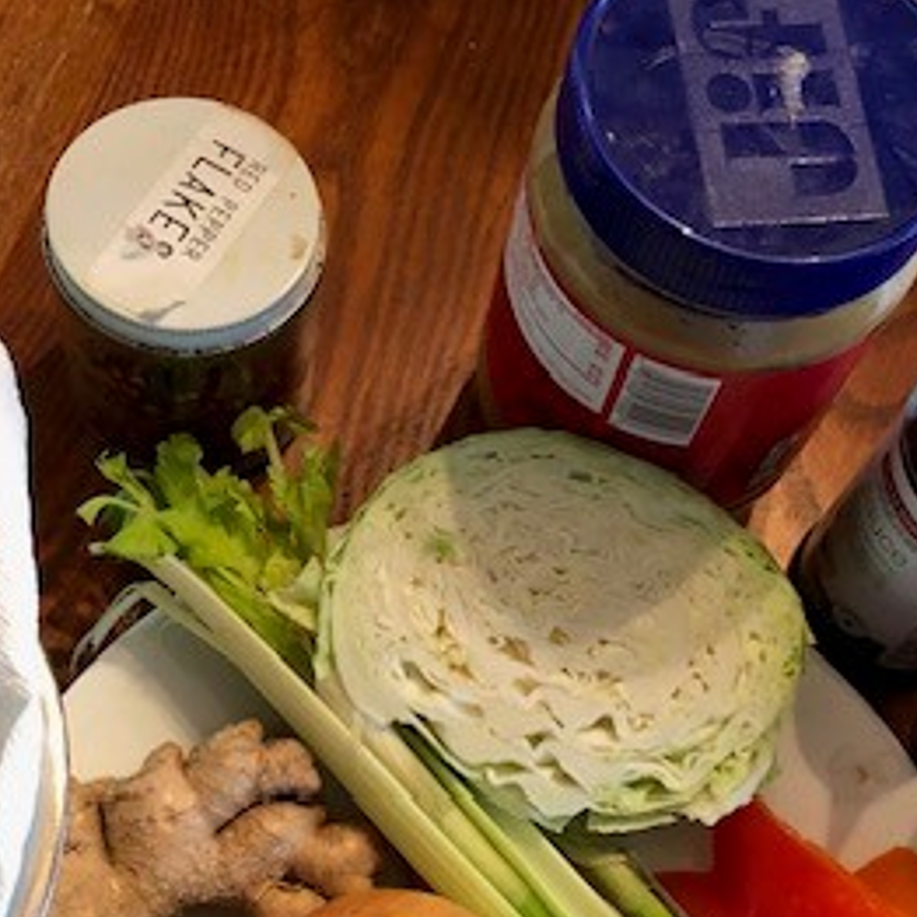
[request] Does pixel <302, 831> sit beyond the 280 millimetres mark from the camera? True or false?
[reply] true
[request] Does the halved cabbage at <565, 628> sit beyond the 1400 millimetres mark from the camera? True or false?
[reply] false
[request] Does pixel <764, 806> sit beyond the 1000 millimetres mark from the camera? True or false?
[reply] false
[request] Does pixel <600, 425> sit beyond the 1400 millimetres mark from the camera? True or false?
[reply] false
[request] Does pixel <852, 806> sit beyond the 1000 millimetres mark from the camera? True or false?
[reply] false
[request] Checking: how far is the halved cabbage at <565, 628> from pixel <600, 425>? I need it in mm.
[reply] 50 millimetres
